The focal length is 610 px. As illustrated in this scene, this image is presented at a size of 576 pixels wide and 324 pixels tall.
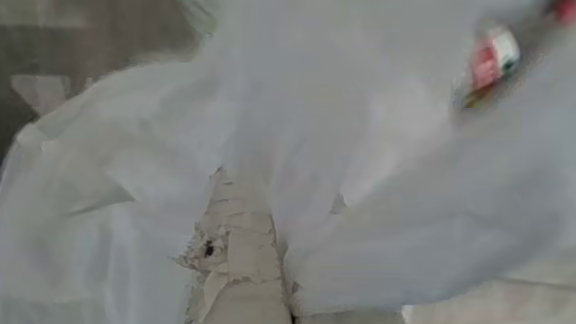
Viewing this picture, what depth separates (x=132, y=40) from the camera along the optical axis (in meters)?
0.695

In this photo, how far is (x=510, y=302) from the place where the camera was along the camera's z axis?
84.3 centimetres

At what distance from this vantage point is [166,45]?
27.69 inches

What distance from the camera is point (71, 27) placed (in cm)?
68.1
